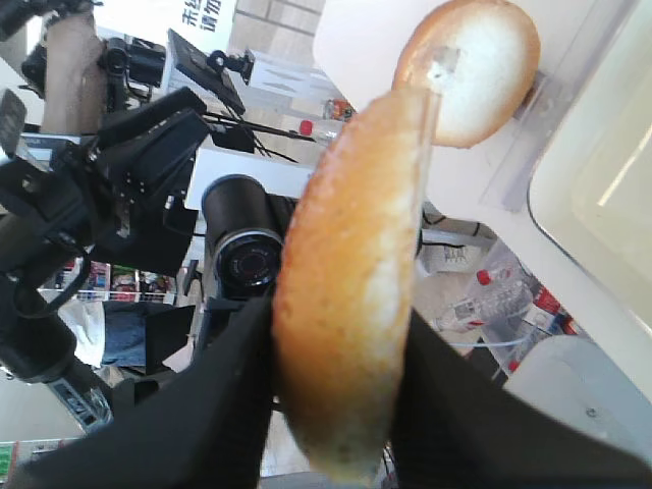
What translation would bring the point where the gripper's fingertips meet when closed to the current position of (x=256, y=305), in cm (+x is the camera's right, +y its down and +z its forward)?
(-1.6, -0.8, -1.0)

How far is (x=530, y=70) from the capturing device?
1.064 feet

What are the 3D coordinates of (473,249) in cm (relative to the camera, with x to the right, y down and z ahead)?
(46.8, 6.7, 161.5)

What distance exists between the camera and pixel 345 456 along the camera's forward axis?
9.6 centimetres

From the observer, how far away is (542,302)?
4.147 feet

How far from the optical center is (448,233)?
5.302 ft

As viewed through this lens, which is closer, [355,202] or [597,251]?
[355,202]

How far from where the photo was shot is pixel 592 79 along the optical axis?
10.72 inches

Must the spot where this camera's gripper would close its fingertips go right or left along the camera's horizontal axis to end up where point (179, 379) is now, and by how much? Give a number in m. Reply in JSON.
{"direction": "left", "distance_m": 0.024}

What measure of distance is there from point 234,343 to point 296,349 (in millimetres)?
12

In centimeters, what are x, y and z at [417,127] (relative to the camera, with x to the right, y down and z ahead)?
(1.7, -1.9, 9.6)

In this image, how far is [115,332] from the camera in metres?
2.819

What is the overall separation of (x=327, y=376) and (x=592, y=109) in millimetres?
260

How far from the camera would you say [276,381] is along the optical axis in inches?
4.11

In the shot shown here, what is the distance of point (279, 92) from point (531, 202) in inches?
39.97

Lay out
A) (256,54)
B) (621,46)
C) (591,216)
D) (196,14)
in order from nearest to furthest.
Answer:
(621,46), (591,216), (256,54), (196,14)

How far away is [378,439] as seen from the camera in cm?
9.5

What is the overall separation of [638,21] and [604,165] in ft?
0.252

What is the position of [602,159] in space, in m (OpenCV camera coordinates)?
(0.158, -0.040, 0.289)

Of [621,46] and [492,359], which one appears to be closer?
[621,46]

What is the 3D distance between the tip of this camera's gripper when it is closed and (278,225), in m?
0.306

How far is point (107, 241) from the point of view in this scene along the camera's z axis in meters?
0.329

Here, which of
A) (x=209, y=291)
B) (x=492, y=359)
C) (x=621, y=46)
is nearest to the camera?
(x=621, y=46)

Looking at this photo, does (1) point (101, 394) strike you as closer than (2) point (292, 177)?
Yes

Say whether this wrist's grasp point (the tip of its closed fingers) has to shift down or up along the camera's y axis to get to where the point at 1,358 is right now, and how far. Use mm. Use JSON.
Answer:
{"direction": "down", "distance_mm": 83}

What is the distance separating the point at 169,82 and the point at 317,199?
1437mm

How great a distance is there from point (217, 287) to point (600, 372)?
426 millimetres
